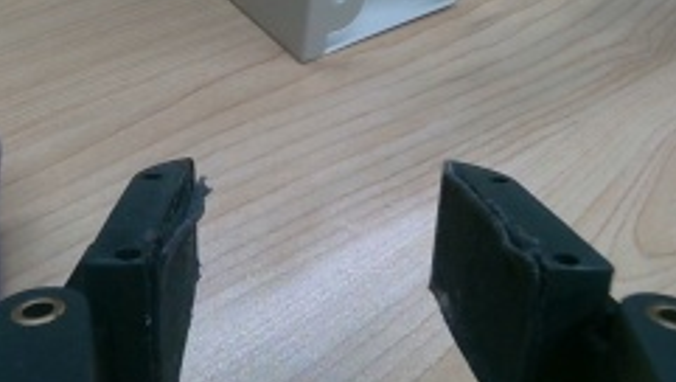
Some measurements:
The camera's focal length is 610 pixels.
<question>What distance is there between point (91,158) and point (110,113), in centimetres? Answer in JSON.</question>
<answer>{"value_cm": 2.1}</answer>
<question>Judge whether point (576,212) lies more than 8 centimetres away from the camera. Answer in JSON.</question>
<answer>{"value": true}</answer>
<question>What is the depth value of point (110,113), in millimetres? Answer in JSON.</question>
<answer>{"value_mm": 187}</answer>
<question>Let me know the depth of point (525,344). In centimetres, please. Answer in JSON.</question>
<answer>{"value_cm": 7.7}</answer>
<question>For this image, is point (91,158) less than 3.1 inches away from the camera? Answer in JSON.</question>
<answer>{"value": false}</answer>
